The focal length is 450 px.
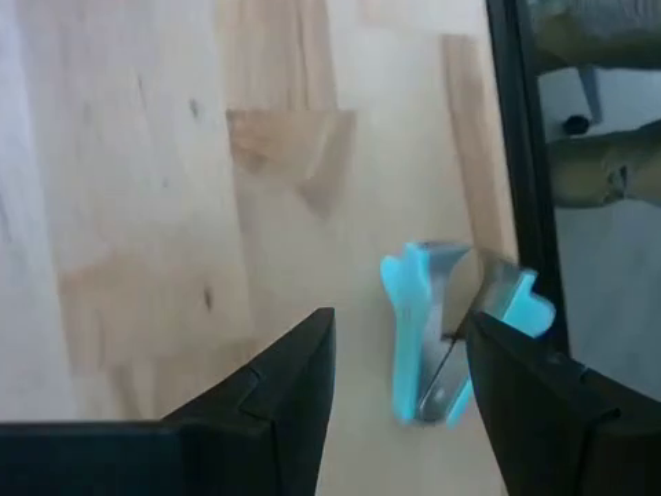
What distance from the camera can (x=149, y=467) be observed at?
37mm

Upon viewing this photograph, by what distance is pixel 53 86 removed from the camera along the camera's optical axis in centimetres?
11.1

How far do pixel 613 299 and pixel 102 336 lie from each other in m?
1.54

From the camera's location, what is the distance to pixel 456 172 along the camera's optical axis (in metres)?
0.15

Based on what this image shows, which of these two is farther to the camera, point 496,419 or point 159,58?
point 159,58

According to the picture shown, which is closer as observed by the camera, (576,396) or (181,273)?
(576,396)

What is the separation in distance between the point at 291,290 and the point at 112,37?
0.08 meters

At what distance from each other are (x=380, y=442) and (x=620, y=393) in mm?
89

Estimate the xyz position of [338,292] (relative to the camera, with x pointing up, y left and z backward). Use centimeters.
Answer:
(-1.4, -0.3, -13.5)

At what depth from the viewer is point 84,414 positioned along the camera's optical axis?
0.362 feet

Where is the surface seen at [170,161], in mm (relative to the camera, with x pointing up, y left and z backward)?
(22, 42, -120)

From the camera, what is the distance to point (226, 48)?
0.13m

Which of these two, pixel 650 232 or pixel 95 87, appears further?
pixel 650 232

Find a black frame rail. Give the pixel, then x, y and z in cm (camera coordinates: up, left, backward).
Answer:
(517,164), at (3.1, -7.0, -16.3)

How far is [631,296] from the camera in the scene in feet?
4.44

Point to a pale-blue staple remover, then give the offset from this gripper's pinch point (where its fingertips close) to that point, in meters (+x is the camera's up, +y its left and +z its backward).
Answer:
(448, 338), offset (-0.009, -0.021, -0.034)

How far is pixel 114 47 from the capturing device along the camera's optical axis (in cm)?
11.6

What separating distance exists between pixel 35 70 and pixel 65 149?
0.063ft

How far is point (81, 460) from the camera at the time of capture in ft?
0.12
